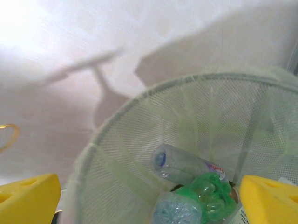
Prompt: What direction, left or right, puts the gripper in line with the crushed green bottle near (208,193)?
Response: Right, as far as I can tell.

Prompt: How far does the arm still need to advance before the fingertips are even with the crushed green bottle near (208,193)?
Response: Around 4.3 in to go.

